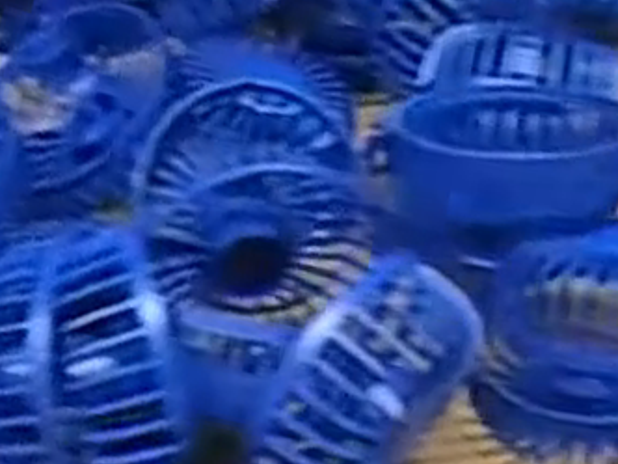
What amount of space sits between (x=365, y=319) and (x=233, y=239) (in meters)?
0.08

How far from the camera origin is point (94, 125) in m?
0.56

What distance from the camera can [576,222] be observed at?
48.2 centimetres

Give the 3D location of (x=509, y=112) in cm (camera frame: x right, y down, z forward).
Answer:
(7.8, -4.7, 52.5)

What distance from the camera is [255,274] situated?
18.64 inches

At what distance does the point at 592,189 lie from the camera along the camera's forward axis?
480mm

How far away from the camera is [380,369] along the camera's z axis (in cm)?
40.7

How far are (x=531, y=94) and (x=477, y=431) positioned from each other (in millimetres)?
139

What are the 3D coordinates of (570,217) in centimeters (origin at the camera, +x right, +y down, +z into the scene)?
(9.4, -0.5, 48.2)

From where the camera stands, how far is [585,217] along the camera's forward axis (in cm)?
48.2

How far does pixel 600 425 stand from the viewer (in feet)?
1.49

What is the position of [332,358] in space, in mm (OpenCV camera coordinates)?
(7, 37, 397)

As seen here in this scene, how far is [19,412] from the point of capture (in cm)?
41.4

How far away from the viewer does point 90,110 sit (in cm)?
56.9

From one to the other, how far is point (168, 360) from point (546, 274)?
168 millimetres

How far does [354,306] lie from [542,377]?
0.10 meters

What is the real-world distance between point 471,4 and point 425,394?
23.6cm
